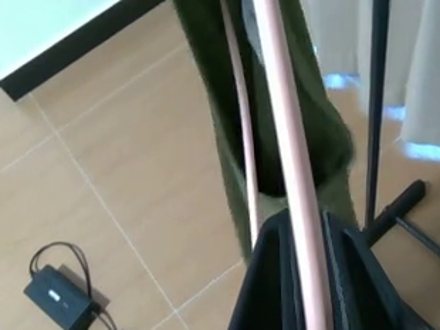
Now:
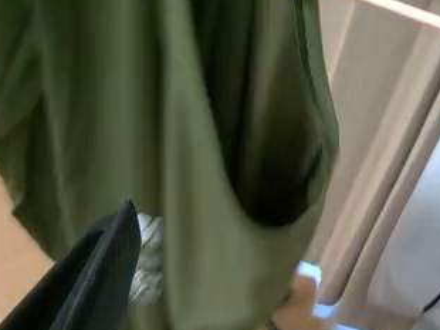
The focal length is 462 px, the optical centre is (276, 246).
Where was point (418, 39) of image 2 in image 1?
out of view
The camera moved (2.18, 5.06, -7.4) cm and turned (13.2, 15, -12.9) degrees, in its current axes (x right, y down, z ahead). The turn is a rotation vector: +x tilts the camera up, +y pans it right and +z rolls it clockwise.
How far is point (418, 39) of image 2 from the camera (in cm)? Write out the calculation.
Same point in image 1: out of view, so can't triangulate
Estimated depth ≈ 71.3 cm
